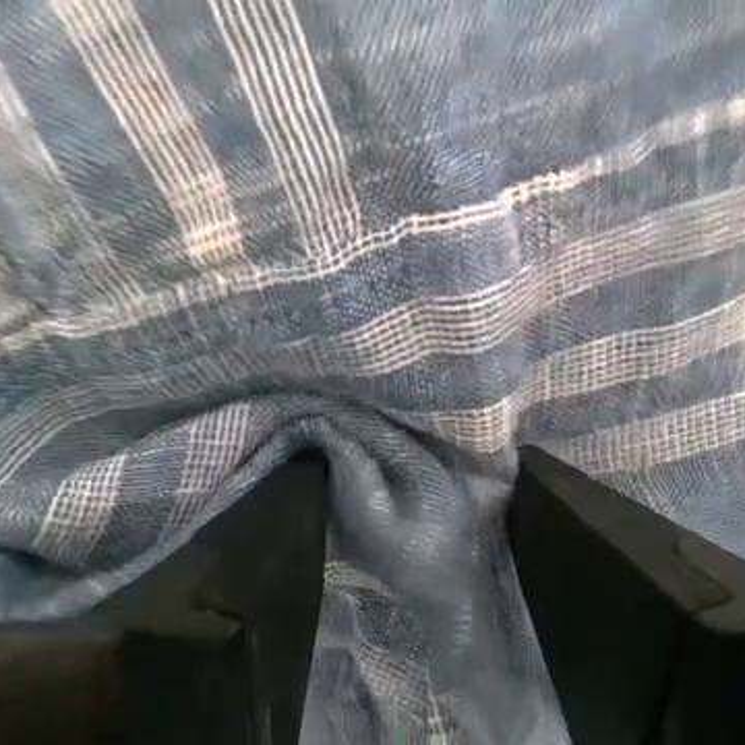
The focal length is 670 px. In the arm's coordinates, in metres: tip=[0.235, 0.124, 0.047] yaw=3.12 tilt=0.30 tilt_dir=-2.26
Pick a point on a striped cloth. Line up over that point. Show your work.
Striped cloth: pixel (388, 448)
Going straight down, the gripper lands at: (418, 488)
Error right in the picture ~ -0.006 m
Error up in the picture ~ 0.008 m
Picture right, in the arm's axes = (cos(yaw), sin(yaw)) = (cos(3.12), sin(3.12)) = (-1.000, 0.022)
Picture up, in the arm's axes = (-sin(yaw), cos(yaw)) = (-0.022, -1.000)
Move = error right * picture right + error up * picture up = -0.006 * (-1.000, 0.022) + 0.008 * (-0.022, -1.000) = (0.006, -0.008) m
New position = tip + move = (0.235, 0.124) + (0.006, -0.008) = (0.241, 0.116) m
Length of the move = sqrt(0.006**2 + (-0.008)**2) = 0.010 m
Lined up already (within 0.02 m)? 0.010 < 0.02, so yes
